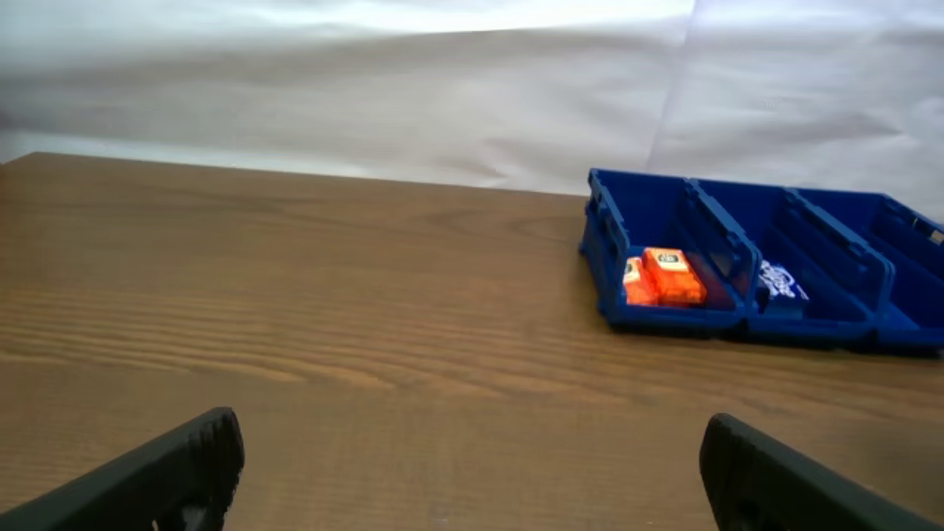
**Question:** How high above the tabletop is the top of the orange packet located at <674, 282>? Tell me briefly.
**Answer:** It reaches 4.1 cm.

